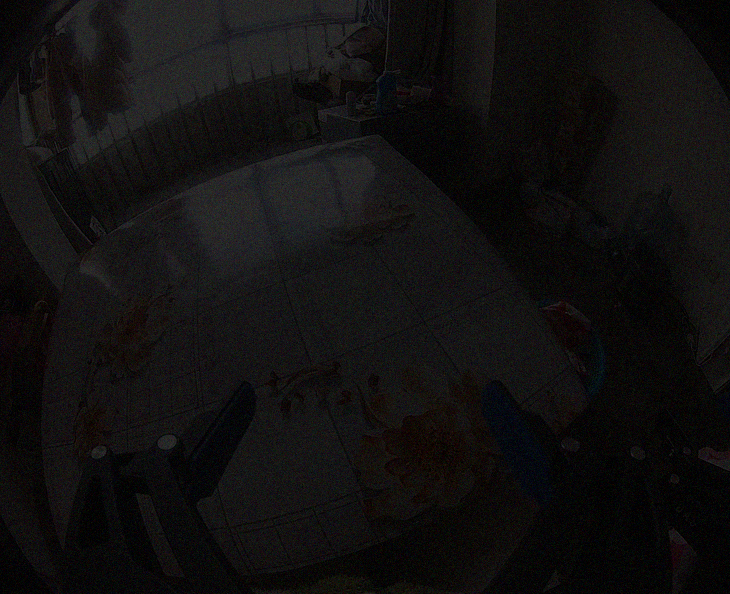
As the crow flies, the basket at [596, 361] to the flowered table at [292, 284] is 63 centimeters.
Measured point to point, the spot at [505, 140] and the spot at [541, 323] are 131 centimeters apart.
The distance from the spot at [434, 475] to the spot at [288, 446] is 10 centimeters.
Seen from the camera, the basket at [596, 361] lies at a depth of 46 centimeters.
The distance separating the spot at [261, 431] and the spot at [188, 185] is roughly 203 centimeters.
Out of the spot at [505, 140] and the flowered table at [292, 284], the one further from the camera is the spot at [505, 140].
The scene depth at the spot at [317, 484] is 15 centimeters.
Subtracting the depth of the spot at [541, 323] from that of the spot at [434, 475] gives -7 centimeters.
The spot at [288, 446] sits 17 centimeters from the camera.
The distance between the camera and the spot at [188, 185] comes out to 155 centimeters.
